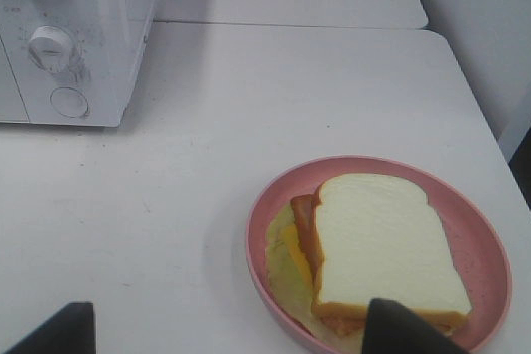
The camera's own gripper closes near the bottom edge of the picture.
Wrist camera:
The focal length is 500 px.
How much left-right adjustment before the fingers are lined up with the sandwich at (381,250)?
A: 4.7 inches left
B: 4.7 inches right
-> B
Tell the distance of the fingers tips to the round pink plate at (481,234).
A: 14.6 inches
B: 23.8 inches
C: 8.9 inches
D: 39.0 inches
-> A
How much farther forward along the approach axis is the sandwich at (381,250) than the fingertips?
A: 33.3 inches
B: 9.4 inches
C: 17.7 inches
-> B
